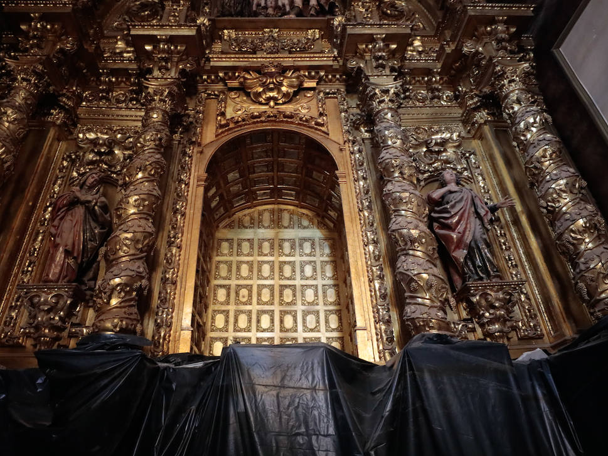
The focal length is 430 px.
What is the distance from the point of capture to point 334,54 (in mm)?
8007

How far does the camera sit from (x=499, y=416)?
3.21 m

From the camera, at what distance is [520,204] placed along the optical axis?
6.46 m

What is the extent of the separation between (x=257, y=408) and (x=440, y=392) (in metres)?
1.36

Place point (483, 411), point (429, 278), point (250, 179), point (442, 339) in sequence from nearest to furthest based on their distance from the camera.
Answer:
1. point (483, 411)
2. point (442, 339)
3. point (429, 278)
4. point (250, 179)

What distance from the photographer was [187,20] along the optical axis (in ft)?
25.2

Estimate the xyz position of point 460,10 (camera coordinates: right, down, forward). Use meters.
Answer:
(2.69, -3.76, 7.53)

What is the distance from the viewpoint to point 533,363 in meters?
3.69

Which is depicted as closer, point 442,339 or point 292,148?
point 442,339

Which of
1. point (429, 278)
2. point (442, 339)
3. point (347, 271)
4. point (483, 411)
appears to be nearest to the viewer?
point (483, 411)

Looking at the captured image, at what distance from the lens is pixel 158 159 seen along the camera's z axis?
234 inches

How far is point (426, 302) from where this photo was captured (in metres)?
4.90

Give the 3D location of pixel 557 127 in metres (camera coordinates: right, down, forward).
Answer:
(3.79, -1.52, 6.68)

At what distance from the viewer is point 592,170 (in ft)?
19.8

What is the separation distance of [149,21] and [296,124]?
148 inches

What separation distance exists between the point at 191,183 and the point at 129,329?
2748 mm

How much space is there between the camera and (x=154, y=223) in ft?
18.4

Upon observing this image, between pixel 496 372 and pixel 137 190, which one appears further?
pixel 137 190

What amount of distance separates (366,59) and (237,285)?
4523mm

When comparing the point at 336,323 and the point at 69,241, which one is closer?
the point at 69,241

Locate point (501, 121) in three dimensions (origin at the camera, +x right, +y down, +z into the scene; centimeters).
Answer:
(326, -177, 732)

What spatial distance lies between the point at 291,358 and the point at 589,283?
3.44 meters

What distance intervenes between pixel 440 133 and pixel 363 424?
213 inches
